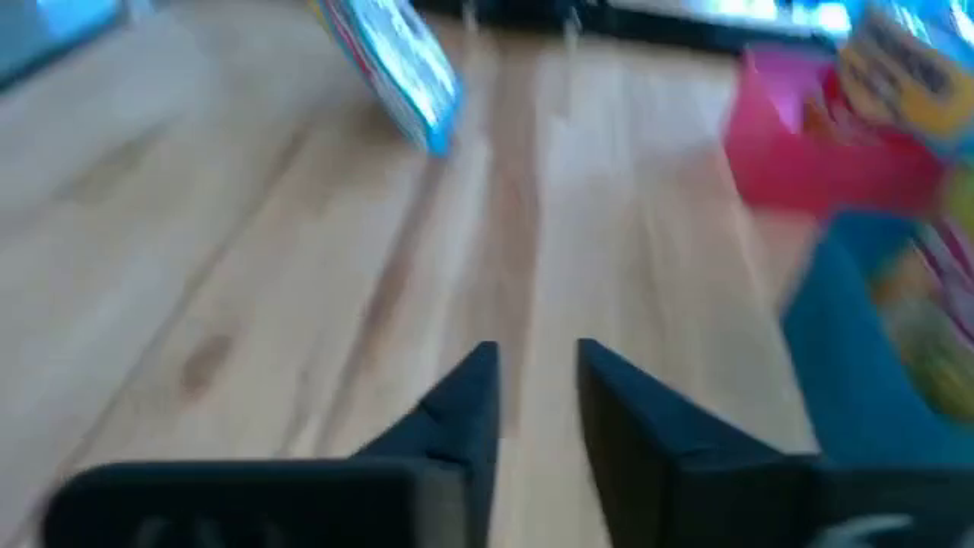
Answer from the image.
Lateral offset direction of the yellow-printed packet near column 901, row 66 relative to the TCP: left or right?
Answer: right
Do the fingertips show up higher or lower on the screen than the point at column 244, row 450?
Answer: higher
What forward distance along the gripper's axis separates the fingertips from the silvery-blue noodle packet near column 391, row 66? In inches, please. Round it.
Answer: approximately 11 inches
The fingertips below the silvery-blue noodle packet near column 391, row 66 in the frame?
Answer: yes
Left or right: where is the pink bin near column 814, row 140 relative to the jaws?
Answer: right
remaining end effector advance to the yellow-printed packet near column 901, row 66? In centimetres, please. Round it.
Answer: approximately 25 centimetres
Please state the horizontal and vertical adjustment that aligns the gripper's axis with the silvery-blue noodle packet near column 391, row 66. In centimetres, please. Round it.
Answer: left 8 centimetres / up 7 centimetres
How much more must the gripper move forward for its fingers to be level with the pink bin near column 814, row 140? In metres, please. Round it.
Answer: approximately 0.24 metres
